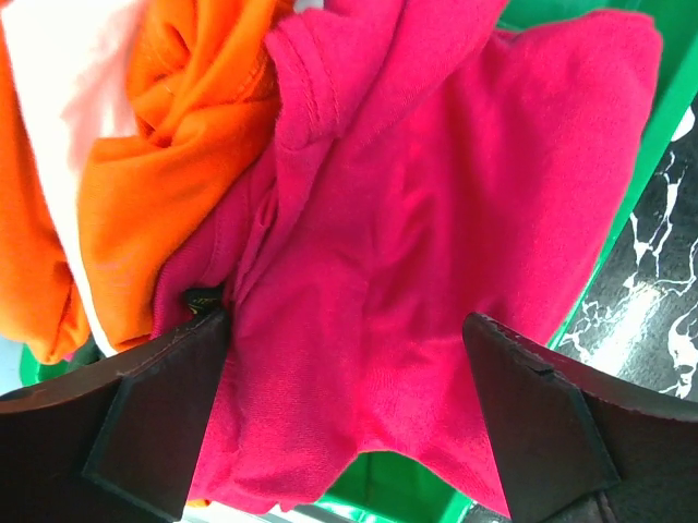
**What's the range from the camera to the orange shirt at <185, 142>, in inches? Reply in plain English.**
The depth of the orange shirt at <185, 142> is 4.3 in.

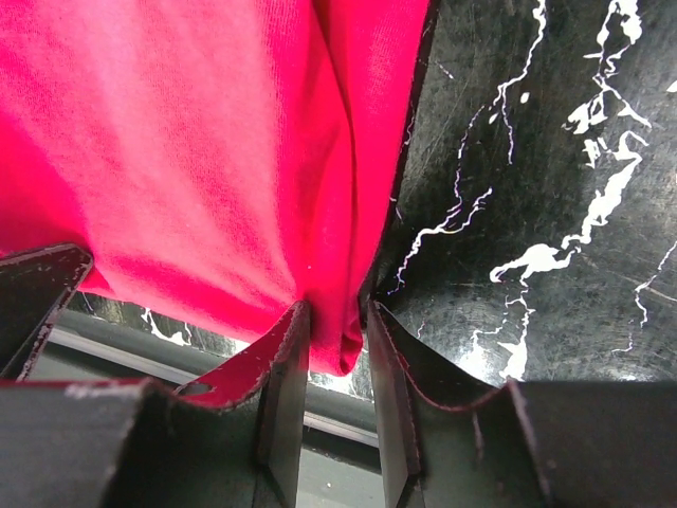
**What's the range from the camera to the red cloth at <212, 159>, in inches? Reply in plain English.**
The depth of the red cloth at <212, 159> is 5.2 in.

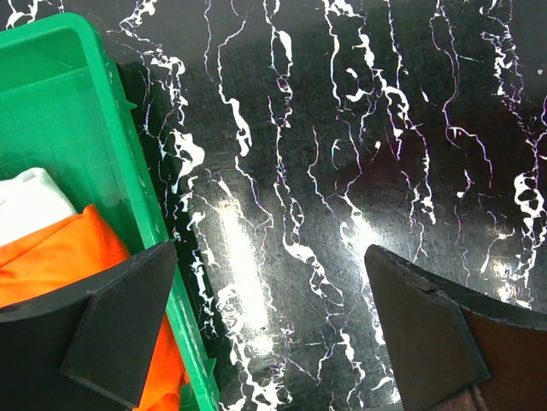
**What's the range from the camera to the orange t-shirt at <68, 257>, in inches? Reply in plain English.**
The depth of the orange t-shirt at <68, 257> is 10.4 in.

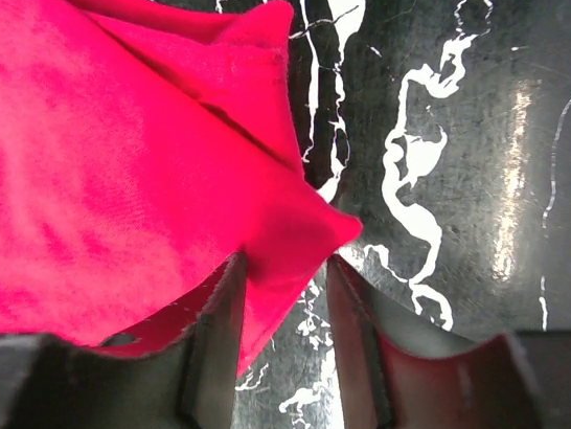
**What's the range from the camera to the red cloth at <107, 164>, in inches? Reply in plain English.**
The depth of the red cloth at <107, 164> is 5.9 in.

